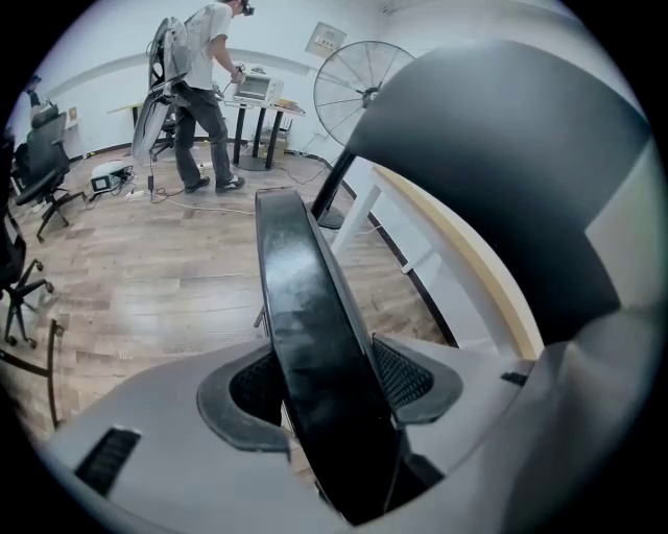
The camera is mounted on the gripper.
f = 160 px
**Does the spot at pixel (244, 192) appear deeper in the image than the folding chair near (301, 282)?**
yes

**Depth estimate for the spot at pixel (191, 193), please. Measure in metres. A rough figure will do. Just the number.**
1.04

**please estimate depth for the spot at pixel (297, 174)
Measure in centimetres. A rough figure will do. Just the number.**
194

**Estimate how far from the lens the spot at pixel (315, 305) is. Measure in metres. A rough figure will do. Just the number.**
0.09

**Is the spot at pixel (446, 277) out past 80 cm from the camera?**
yes

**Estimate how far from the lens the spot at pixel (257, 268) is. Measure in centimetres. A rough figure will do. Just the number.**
90

